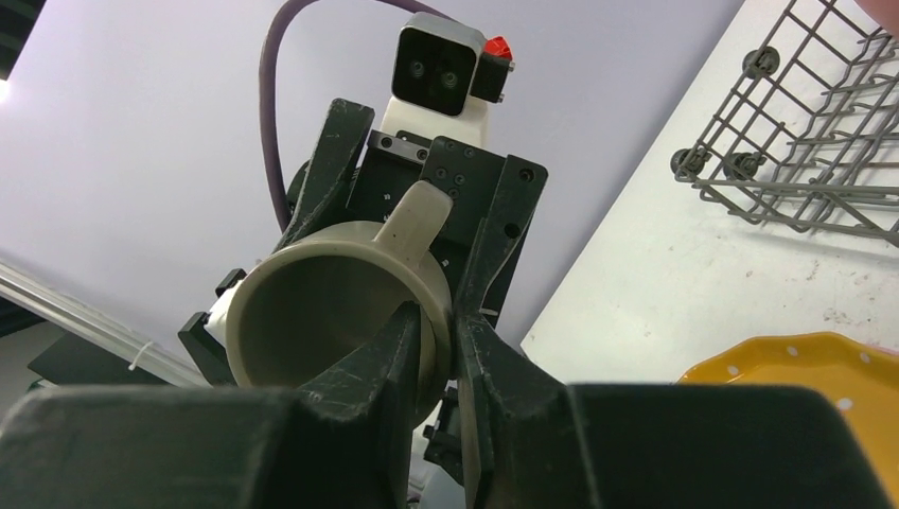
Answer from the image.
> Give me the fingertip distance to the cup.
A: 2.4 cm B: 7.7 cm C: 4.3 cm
C
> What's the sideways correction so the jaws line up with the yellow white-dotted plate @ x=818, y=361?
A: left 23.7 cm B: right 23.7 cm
B
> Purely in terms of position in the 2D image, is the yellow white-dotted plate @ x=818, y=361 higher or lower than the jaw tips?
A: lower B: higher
A
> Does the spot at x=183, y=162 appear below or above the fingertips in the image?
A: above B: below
A
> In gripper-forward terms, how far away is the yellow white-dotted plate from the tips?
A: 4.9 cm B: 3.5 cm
A
